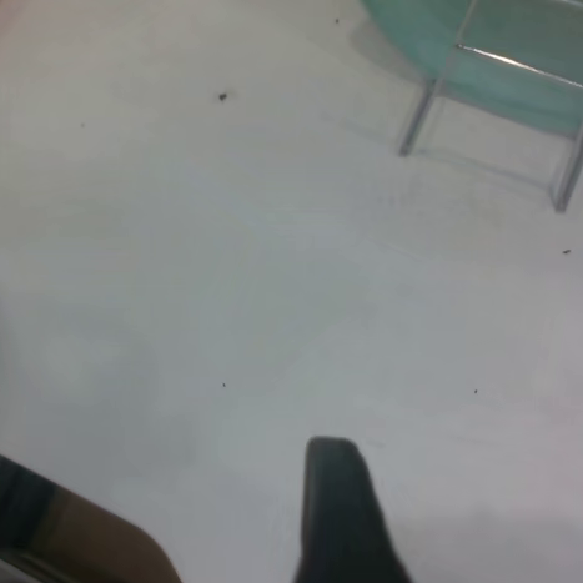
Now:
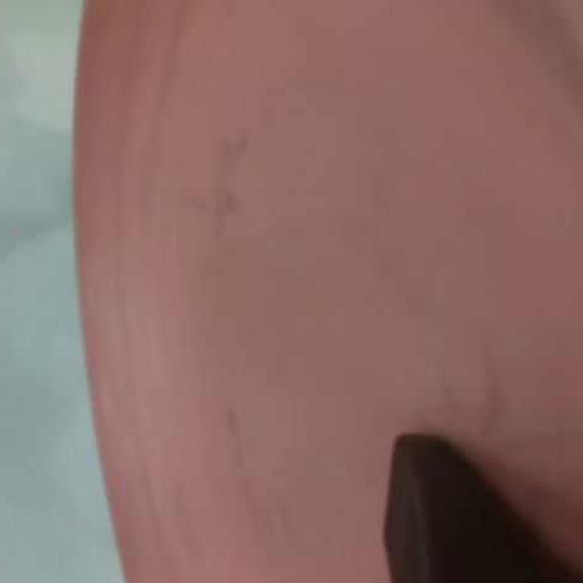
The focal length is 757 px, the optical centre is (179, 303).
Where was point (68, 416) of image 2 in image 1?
[22, 175]
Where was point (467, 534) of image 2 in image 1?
on the gripper
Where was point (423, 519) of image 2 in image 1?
on the gripper
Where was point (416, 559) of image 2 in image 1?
on the gripper
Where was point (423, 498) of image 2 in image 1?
on the gripper
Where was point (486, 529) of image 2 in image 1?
on the gripper
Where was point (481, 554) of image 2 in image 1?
on the gripper
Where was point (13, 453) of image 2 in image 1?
out of view
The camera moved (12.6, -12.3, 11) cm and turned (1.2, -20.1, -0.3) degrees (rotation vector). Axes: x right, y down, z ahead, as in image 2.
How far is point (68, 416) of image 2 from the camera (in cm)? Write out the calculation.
Same point in image 1: (22, 175)
Lens distortion: small
Without the rotation = (22, 175) rotated by (-1.2, 20.1, 0.3) degrees = (291, 193)
Parallax in x = 291 - 68 = 223 px
Pixels from centre = 291 - 179 = 112 px
Depth = (focal length · move right - pixels from centre · move ahead) / parallax = (757 · 12.6 - 112 · 11) / 223 = (9538.2 - 1232) / 223 = 8306.2 / 223 = 37.2 cm
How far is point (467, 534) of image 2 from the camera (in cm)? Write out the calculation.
Same point in image 1: it moves with the camera, so can't triangulate
Depth ≈ 9.4 cm
